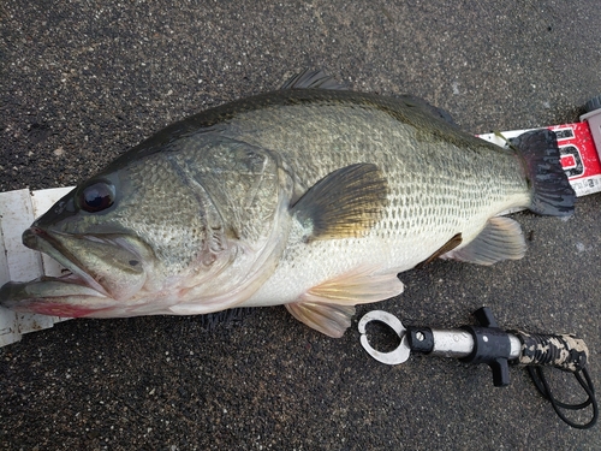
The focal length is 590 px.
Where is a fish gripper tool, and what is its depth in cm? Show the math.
Pixel: (493, 352)
Edge pixels: (358, 324), (589, 377)
Size in the image = √((589 - 358)² + (377 - 324)²) = 237 px
Physical size ≈ 23.5 cm
Distance = focal length · physical size / size in the image = 590 · 23.5 / 237 = 58.5 cm
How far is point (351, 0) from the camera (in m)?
0.668
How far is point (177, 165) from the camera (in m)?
0.420
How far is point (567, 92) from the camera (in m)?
0.780
